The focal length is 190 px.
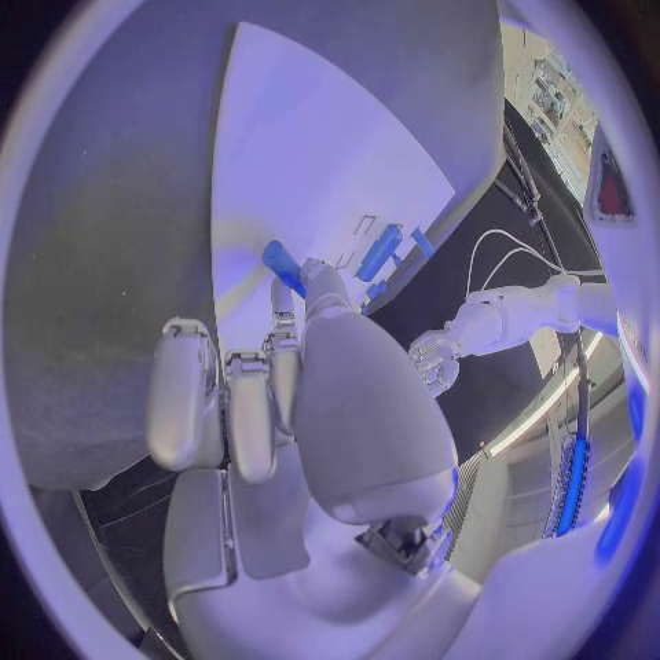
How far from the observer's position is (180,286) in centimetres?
9.5

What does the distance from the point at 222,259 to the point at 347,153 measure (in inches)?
3.53

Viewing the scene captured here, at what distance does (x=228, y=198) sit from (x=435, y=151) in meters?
0.19

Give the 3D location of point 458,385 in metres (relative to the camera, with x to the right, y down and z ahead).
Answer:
(0.795, 0.265, 0.913)

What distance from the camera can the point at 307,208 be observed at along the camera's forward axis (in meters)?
0.11

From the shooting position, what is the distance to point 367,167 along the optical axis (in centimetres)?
11.0

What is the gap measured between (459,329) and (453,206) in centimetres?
21.5

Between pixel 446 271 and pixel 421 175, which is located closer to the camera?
pixel 421 175

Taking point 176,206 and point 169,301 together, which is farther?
point 169,301

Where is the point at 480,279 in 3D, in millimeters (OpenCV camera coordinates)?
(613, -156, 568)

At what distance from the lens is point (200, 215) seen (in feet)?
0.24

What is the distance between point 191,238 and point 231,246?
23 mm

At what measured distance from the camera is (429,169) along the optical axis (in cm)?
15.4

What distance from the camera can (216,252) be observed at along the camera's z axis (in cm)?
9.1

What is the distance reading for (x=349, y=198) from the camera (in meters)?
0.13

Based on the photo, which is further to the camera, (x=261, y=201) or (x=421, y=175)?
(x=421, y=175)

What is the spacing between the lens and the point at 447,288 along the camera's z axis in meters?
0.67

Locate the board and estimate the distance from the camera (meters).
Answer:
(330, 153), 0.086 meters
